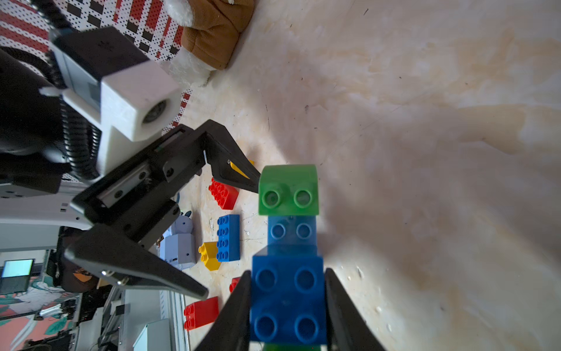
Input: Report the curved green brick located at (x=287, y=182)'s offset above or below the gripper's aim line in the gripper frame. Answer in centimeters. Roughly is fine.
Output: It's 4 centimeters up.
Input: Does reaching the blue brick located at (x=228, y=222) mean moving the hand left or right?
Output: That's left.
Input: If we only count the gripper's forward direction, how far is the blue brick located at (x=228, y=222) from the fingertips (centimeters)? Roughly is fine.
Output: Around 17 centimeters to go.
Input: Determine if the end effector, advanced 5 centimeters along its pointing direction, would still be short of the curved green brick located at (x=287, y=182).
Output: no
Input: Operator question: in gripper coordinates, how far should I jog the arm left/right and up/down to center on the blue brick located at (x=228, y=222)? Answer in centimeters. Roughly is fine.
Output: Move 8 centimeters left and 11 centimeters down.
